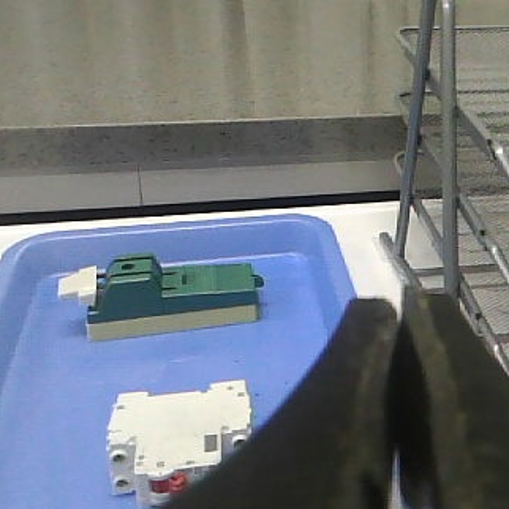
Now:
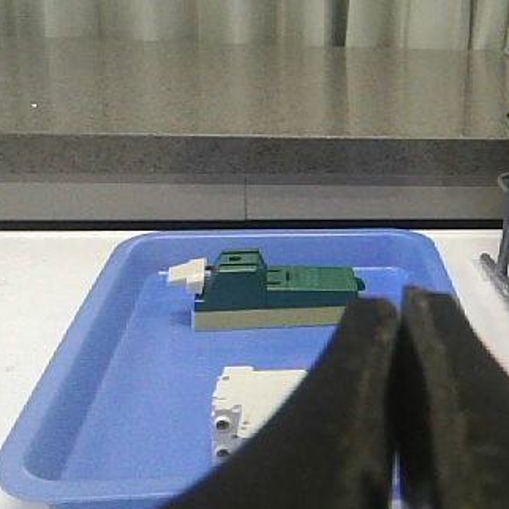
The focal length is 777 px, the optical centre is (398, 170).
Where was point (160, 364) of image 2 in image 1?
[55, 383]
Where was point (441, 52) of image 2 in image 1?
[342, 1]
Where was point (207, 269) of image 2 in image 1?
[100, 277]
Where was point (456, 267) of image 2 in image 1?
[353, 249]
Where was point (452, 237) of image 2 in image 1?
[351, 214]
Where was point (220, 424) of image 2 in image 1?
[117, 458]
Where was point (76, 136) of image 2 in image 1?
out of view
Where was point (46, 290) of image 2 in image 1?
out of view
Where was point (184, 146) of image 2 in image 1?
[69, 137]
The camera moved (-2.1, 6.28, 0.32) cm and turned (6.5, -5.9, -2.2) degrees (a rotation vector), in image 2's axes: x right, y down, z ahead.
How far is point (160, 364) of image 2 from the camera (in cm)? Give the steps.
In image 1: (55, 383)
Lens distortion: small
With the camera's turn undone = (55, 383) rotated by (-6.5, 5.9, 2.2) degrees = (127, 458)
Disparity in y = 458 - 364 = 94 px
Pixels from centre = 458 - 170 = 288 px
Depth = (focal length × move down - pixels from centre × move ahead) / disparity = (777 × 6.28 - 288 × 0.32) / 94 = (4879.56 - 92.16) / 94 = 4787.4 / 94 = 50.9 cm
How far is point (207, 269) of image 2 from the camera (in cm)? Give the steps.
In image 1: (100, 277)
Lens distortion: small
With the camera's turn undone = (100, 277) rotated by (-6.5, 5.9, 2.2) degrees = (178, 353)
Disparity in y = 353 - 269 = 84 px
Pixels from centre = 353 - 170 = 183 px
Depth = (focal length × move down - pixels from centre × move ahead) / disparity = (777 × 6.28 - 183 × 0.32) / 84 = (4879.56 - 58.56) / 84 = 4821 / 84 = 57.4 cm
